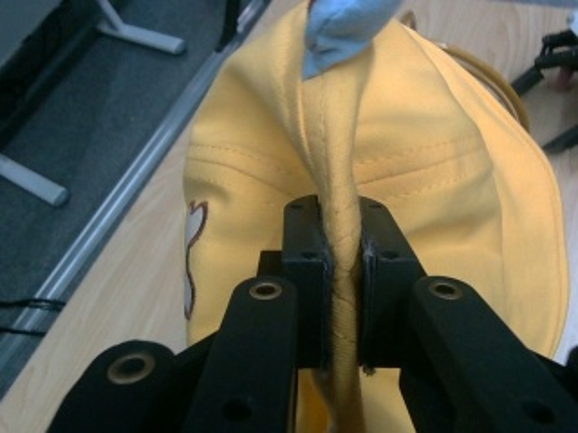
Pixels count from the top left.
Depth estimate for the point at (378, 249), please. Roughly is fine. From where the picture was taken, the point at (378, 249) is about 8 cm away.
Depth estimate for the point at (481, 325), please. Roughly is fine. From where the picture was taken, the point at (481, 325) is about 6 cm away.
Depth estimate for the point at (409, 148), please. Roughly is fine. From where the picture was taken, the point at (409, 148) is about 15 cm away.
